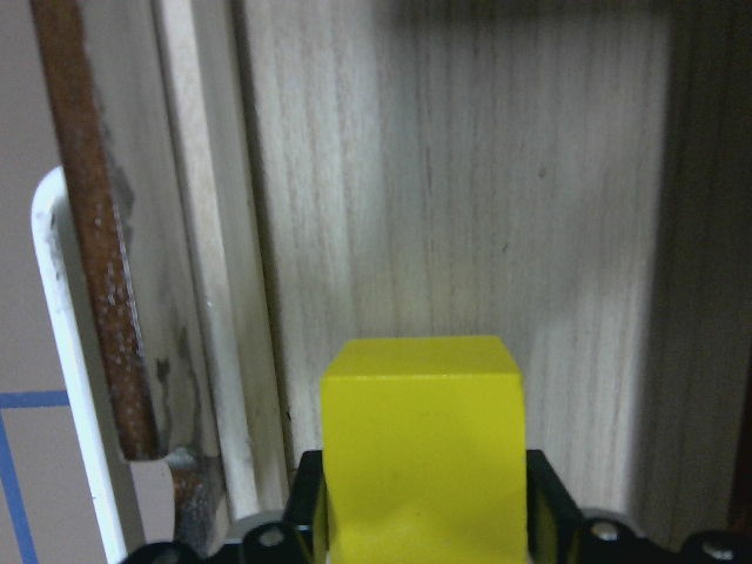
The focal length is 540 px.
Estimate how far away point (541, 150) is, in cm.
17.0
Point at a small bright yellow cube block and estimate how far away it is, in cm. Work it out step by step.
Position in the image: (424, 414)
Endpoints: (325, 454), (525, 449)
Apparent span = sqrt((525 - 325)^2 + (454 - 449)^2) = 200 px
True span ≈ 4.8 cm
Distance = focal length * true span / apparent span = 540 * 4.8 / 200 = 13.0 cm
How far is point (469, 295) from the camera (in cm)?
18.2
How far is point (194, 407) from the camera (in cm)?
13.7
